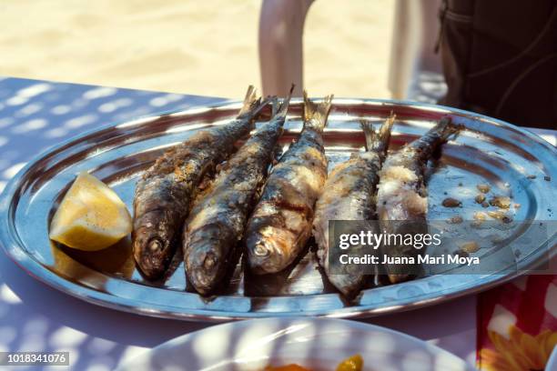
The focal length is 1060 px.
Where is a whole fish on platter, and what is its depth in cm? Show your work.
Position in the image: (227, 207)
Opposite edges: (191, 282), (289, 96)
Size in the image = √((289 − 191)² + (282 − 96)²) = 210 px
Actual size ≈ 14.8 cm
Depth = focal length × actual size / size in the image = 1060 × 14.8 / 210 = 74.7 cm
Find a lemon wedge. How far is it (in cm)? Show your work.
Position in the image: (90, 215)
Opposite edges: (50, 226), (125, 206)
Size in the image = √((125 − 50)² + (226 − 206)²) = 78 px
Actual size ≈ 5.4 cm
Depth = focal length × actual size / size in the image = 1060 × 5.4 / 78 = 73.4 cm
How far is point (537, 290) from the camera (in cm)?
68.0
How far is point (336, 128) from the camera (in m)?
0.899
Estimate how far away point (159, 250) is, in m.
0.715
